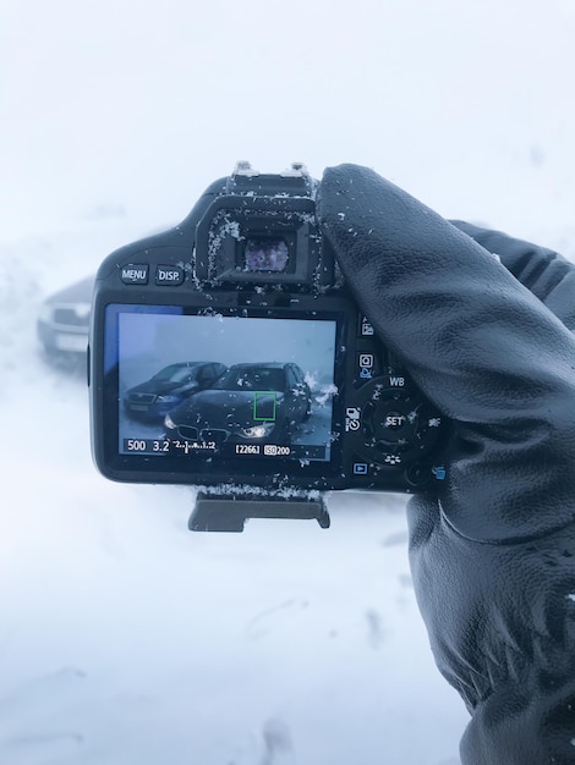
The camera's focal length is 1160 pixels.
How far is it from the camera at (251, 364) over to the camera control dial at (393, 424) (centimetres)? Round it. 4 centimeters
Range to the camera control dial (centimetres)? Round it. 31 centimeters
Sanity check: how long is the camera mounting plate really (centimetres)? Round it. 4 centimeters
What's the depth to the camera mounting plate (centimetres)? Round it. 32 centimeters
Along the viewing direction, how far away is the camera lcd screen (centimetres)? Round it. 31 centimeters
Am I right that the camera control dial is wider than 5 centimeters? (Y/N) N
